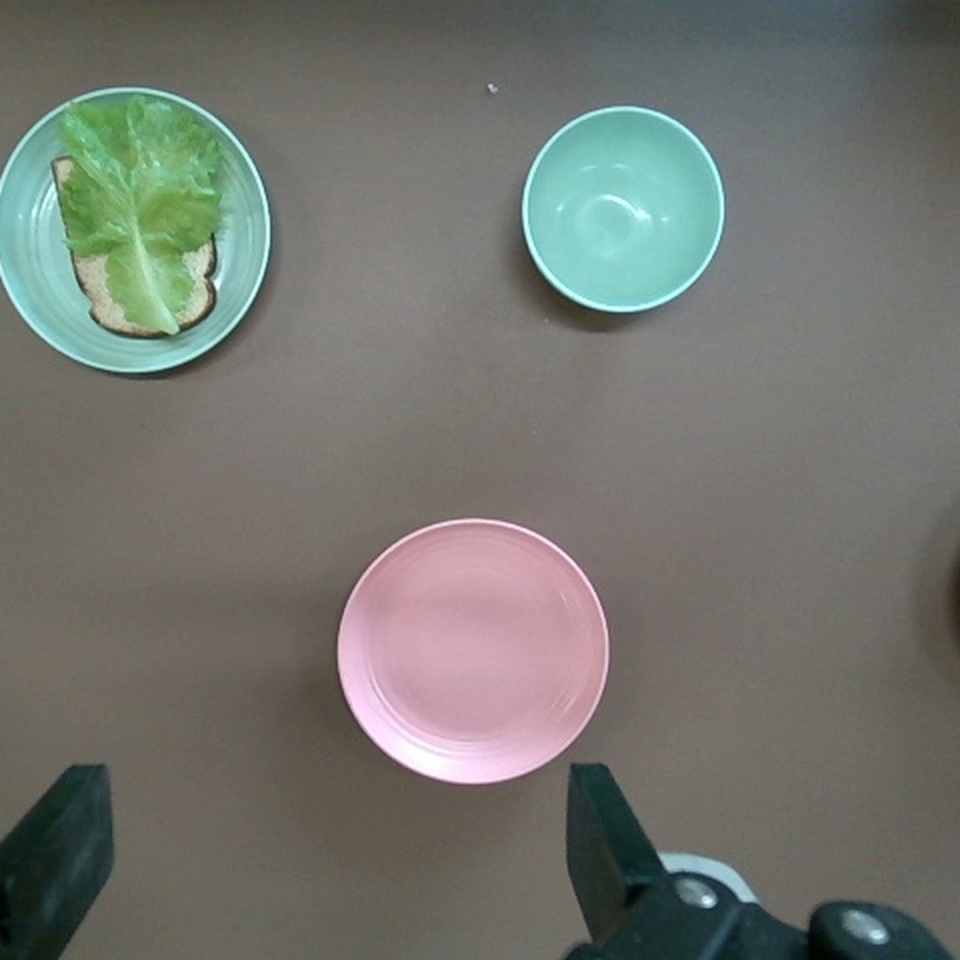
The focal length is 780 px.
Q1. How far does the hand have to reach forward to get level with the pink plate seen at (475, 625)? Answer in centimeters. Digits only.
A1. 42.0

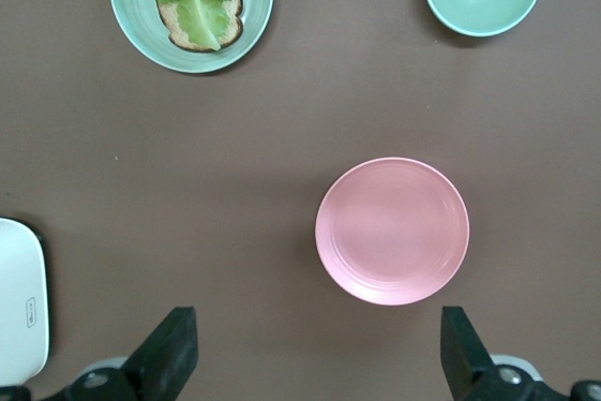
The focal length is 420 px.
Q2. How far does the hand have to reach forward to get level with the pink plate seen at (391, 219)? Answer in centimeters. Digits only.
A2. 39.0

